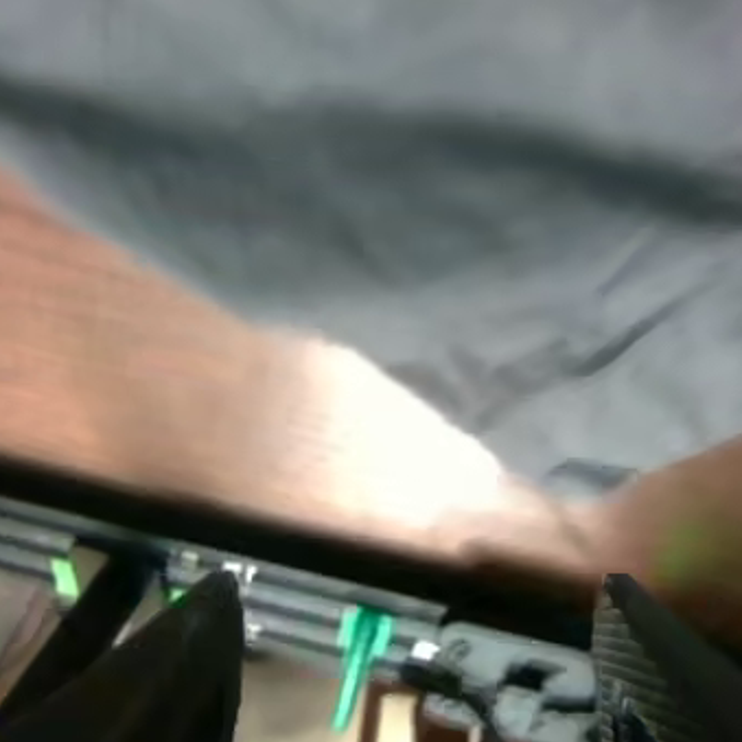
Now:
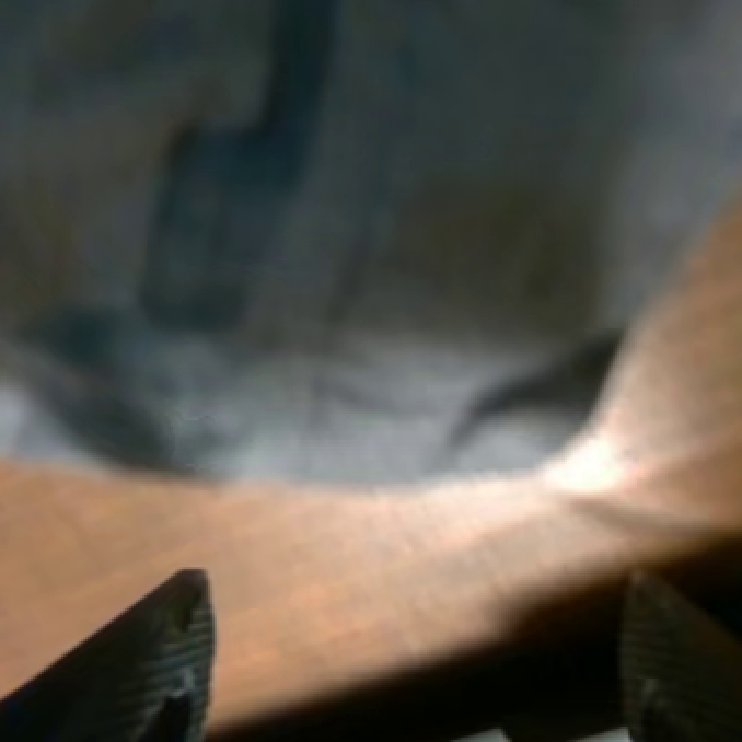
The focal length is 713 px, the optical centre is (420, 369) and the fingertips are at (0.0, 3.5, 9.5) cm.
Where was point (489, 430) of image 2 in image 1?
[563, 475]
